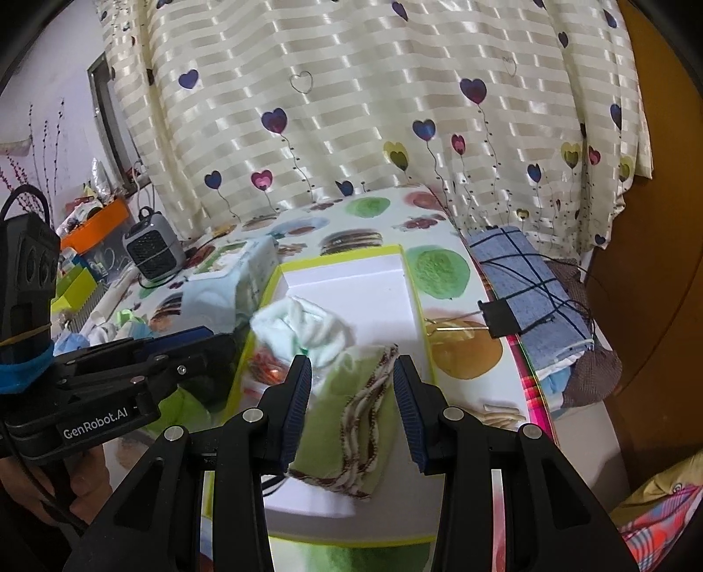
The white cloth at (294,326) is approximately 6.5 cm in width.
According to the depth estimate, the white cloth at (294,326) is 19.9 cm from the camera.
